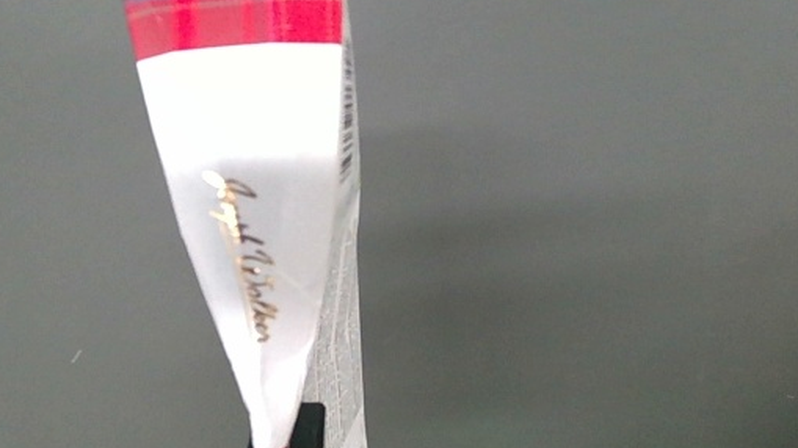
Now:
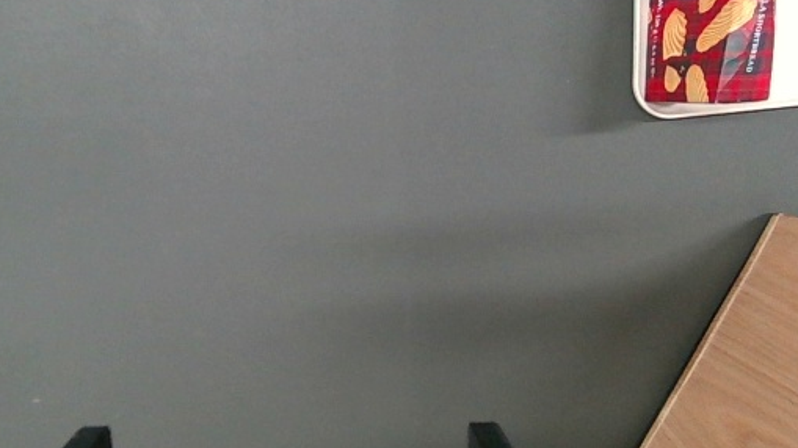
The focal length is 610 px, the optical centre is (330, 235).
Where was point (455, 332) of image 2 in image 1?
[766, 231]
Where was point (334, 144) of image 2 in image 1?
[661, 19]
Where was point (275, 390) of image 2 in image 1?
[564, 303]
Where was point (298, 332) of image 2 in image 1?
[597, 236]
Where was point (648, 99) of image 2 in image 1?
out of view
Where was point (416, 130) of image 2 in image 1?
[753, 0]
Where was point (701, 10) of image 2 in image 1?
out of view
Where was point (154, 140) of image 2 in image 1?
[462, 19]
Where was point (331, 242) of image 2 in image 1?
[645, 132]
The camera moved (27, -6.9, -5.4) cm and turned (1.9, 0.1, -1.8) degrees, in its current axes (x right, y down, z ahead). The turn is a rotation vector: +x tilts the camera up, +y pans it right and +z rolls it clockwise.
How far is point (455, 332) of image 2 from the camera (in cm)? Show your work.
Match in image 1: (766, 231)
Lens distortion: small
Without the rotation = (766, 231) rotated by (-1.9, -0.1, 1.8) degrees = (764, 265)
Parallax in x = 764 − 455 = 309 px
Pixels from centre = 764 − 330 = 434 px
Depth = (focal length × move right − pixels from centre × move ahead) ÷ parallax = (610 × 27 − 434 × (-5.4)) ÷ 309 = (16470 − (-2343.6)) ÷ 309 = 18813.6 ÷ 309 = 60.9 cm
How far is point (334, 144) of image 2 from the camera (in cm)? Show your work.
Match in image 1: (661, 19)
Lens distortion: small
Without the rotation = (661, 19) rotated by (-1.9, -0.1, 1.8) degrees = (662, 52)
Parallax in x = 662 − 334 = 328 px
Pixels from centre = 662 − 330 = 332 px
Depth = (focal length × move right − pixels from centre × move ahead) ÷ parallax = (610 × 27 − 332 × (-5.4)) ÷ 328 = (16470 − (-1792.8)) ÷ 328 = 18262.8 ÷ 328 = 55.7 cm
